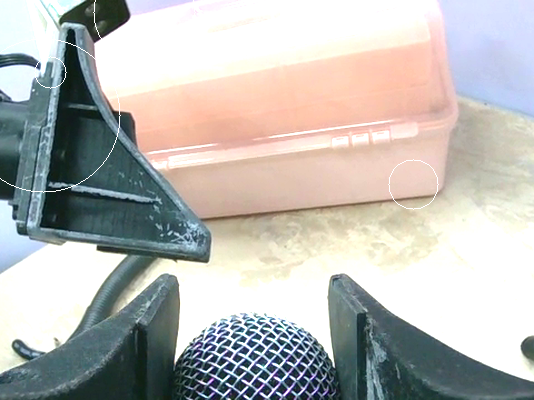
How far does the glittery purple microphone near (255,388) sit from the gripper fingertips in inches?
Close to 1.6 in.

